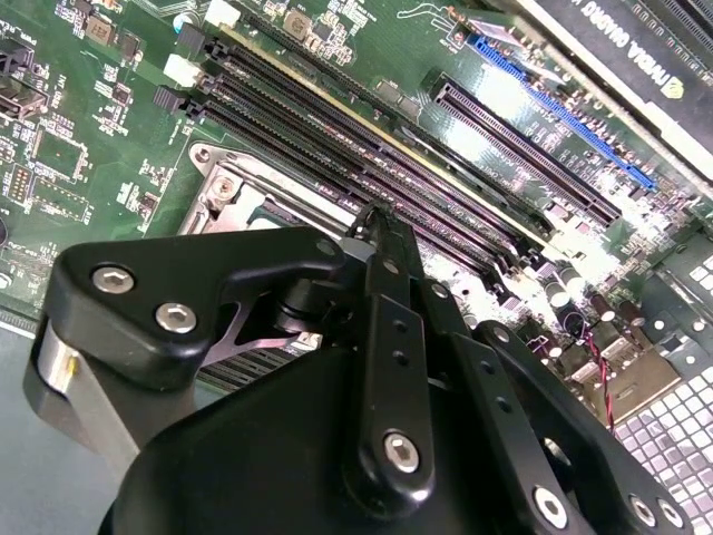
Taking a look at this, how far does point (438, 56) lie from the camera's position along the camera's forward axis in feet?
0.490

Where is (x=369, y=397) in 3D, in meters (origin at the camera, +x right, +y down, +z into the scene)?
(0.002, 0.022, 0.072)

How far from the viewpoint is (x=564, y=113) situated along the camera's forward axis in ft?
0.494

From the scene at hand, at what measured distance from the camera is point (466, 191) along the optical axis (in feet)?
0.558

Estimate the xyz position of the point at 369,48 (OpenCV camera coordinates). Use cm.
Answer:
(0.5, -7.2, 14.8)

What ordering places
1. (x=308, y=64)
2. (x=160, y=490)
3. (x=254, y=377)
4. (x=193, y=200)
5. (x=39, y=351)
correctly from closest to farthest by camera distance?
(x=160, y=490), (x=39, y=351), (x=308, y=64), (x=193, y=200), (x=254, y=377)

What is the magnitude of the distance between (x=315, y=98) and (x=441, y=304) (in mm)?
83

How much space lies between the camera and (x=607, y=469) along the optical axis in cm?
8.5

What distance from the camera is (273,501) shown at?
58 millimetres

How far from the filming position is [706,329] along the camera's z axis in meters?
0.183

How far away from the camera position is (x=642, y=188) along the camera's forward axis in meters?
0.177

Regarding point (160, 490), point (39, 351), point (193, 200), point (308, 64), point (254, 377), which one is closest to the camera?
point (160, 490)

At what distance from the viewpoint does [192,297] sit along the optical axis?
79 millimetres

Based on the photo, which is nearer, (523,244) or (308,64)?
(308,64)

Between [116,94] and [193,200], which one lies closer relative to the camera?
[116,94]

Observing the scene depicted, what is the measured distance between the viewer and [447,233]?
0.186 m

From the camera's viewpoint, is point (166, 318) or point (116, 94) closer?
point (166, 318)

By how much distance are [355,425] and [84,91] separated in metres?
0.154

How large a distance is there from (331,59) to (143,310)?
113 mm

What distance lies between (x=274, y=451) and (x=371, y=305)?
0.041m

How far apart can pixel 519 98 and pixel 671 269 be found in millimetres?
107

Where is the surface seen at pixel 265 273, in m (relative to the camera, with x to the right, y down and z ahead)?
(-0.020, 0.002, 0.098)

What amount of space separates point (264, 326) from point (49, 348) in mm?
46
